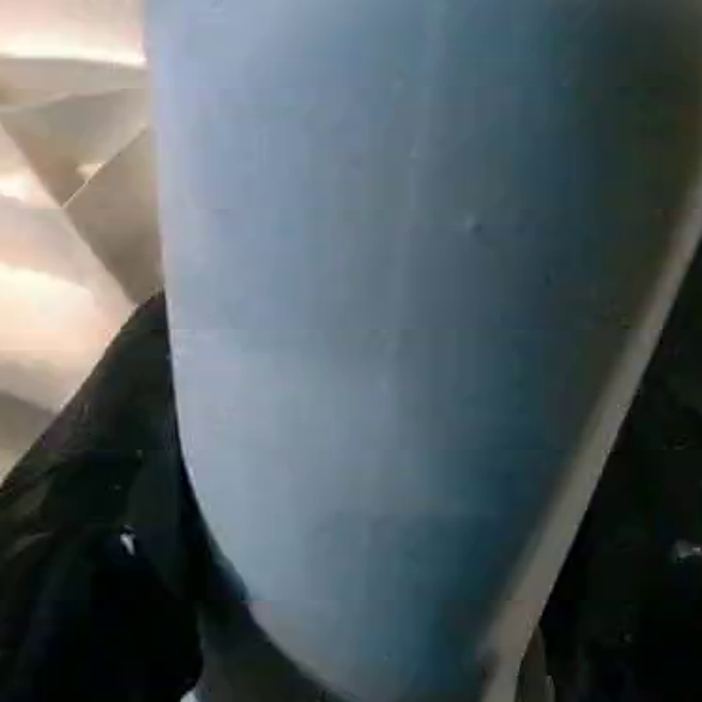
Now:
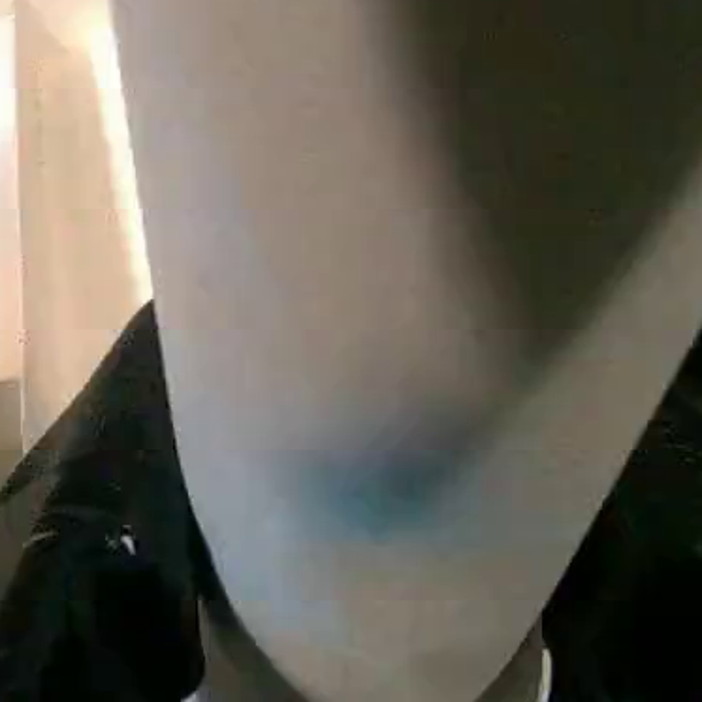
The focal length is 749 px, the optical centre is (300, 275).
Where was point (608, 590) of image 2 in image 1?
on the gripper
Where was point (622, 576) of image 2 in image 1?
on the gripper
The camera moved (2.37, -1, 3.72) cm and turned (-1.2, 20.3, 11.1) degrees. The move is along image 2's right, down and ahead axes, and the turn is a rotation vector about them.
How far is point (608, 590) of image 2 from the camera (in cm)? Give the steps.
Match in image 1: it moves with the camera, so can't triangulate
Depth ≈ 7.0 cm
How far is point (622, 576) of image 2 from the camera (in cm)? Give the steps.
Match in image 1: it moves with the camera, so can't triangulate
Depth ≈ 6.8 cm
